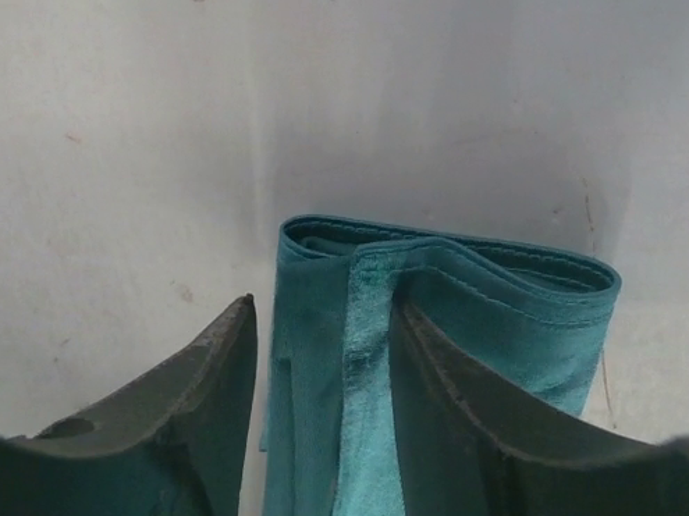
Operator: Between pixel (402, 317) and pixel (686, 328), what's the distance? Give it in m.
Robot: roughly 0.067 m
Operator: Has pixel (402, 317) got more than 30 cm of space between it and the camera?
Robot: nope
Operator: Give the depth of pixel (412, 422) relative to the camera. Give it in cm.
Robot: The depth is 10.8 cm.
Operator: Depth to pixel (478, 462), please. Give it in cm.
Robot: Roughly 6.4 cm from the viewpoint.
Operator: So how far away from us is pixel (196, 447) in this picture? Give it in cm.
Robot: It's about 7.8 cm away.
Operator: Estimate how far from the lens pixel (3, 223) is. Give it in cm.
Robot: I'd say 18.4 cm.
